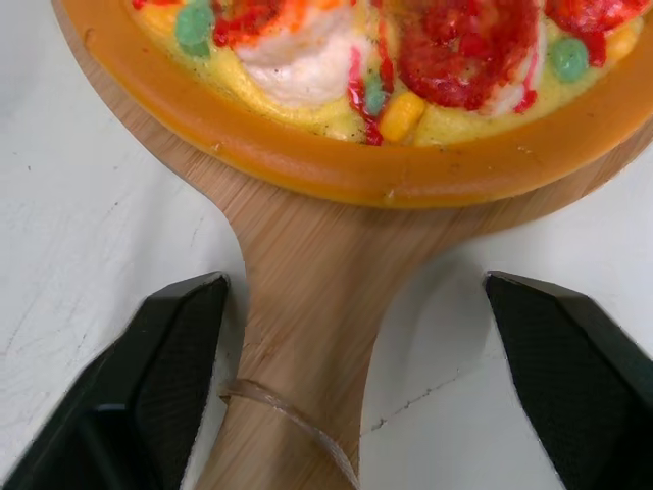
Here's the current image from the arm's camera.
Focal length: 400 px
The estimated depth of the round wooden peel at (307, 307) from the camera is 10 centimeters.
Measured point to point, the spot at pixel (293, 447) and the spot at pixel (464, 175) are 7 centimeters apart.
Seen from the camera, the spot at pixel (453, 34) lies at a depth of 9 centimeters.
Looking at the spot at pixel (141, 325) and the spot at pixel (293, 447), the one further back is the spot at pixel (293, 447).
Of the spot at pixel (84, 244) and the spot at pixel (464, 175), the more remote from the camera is the spot at pixel (84, 244).
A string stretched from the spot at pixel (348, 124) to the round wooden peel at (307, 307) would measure 5 centimeters.
